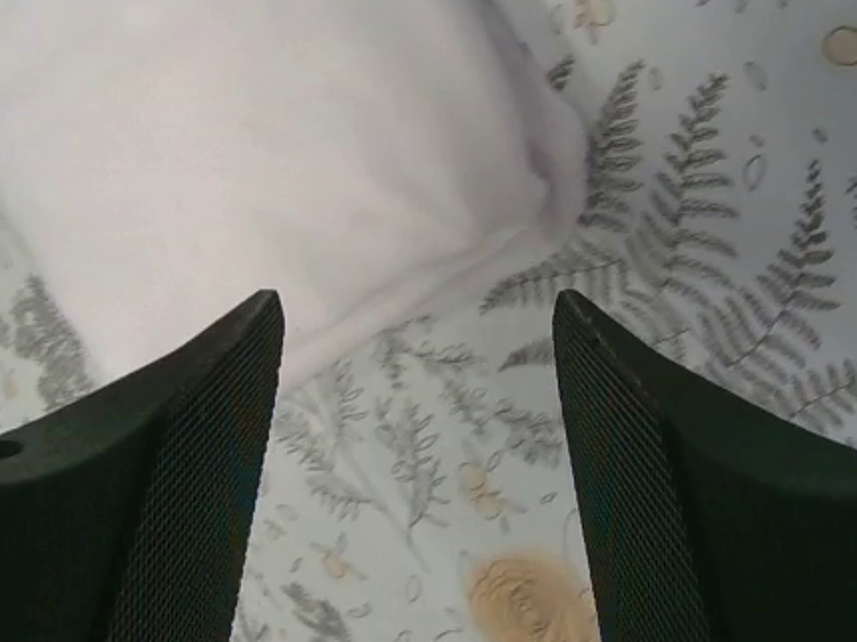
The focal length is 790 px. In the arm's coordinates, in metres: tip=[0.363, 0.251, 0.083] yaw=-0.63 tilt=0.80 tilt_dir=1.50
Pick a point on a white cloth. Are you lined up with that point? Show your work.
White cloth: pixel (226, 78)
Spot straight below the gripper: (551, 226)
Gap right in the picture ≈ -0.093 m
Gap up in the picture ≈ 0.039 m
Picture right, in the arm's axes = (cos(yaw), sin(yaw)) = (cos(-0.63), sin(-0.63)) = (0.808, -0.589)
Picture up, in the arm's axes = (-sin(yaw), cos(yaw)) = (0.589, 0.808)
Move = gap right · picture right + gap up · picture up = -0.093 · (0.808, -0.589) + 0.039 · (0.589, 0.808) = (-0.052, 0.086) m
Target = tip + move = (0.363, 0.251) + (-0.052, 0.086) = (0.311, 0.337) m
Distance to move = √((-0.052)² + 0.086²) = 0.100 m
Lined up (within 0.02 m)? 0.100 ≥ 0.02, so no
